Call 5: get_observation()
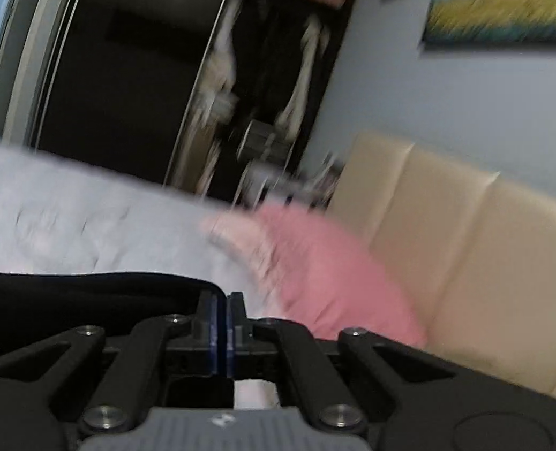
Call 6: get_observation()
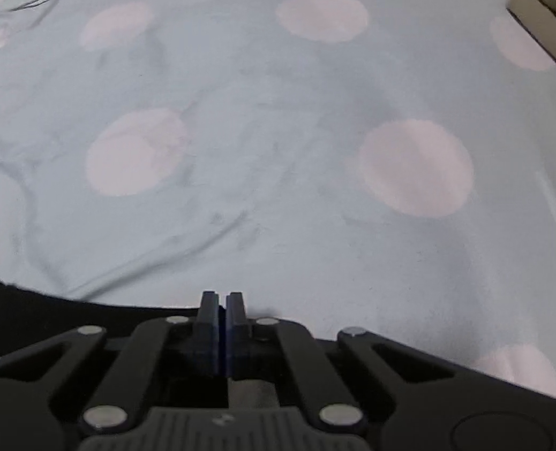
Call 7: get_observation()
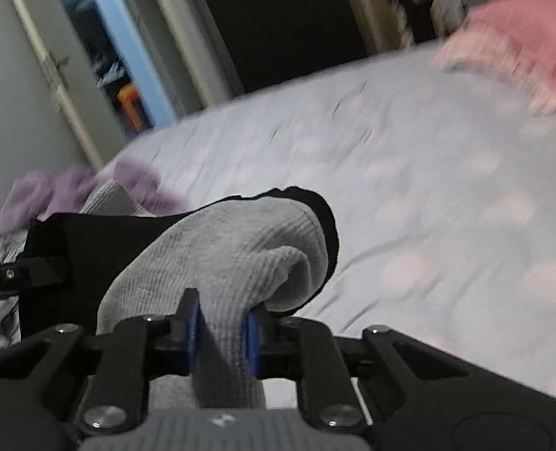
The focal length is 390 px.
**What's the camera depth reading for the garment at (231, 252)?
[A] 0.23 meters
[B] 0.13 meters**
[B] 0.13 meters

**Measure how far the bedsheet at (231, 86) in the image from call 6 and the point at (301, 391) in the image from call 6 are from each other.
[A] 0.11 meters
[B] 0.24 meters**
[B] 0.24 meters

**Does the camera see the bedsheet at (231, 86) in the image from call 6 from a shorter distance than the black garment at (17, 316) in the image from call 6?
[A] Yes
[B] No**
[B] No

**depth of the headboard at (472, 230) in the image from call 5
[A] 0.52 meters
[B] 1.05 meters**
[B] 1.05 meters

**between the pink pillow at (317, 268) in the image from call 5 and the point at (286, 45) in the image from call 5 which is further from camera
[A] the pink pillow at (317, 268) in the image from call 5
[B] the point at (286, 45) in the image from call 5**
[B] the point at (286, 45) in the image from call 5

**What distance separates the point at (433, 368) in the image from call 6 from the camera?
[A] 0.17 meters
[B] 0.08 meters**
[B] 0.08 meters

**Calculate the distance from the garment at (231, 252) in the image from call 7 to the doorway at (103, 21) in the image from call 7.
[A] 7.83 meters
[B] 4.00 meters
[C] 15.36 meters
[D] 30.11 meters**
[B] 4.00 meters

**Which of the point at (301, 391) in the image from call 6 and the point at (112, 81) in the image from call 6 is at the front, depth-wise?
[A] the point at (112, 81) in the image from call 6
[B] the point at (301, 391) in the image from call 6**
[B] the point at (301, 391) in the image from call 6

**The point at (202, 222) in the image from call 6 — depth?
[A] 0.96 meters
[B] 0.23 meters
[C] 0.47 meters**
[B] 0.23 meters

